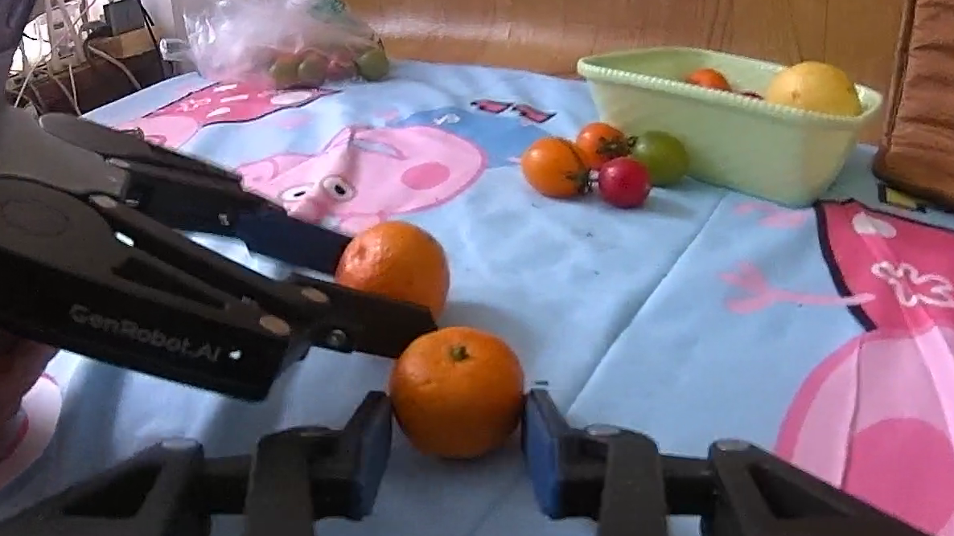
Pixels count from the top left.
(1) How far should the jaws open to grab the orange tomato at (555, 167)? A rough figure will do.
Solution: 30 mm
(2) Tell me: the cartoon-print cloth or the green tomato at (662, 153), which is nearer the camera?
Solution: The cartoon-print cloth
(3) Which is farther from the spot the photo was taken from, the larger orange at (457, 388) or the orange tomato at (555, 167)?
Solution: The orange tomato
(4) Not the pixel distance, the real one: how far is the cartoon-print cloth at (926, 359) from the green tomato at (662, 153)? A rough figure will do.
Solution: 170 mm
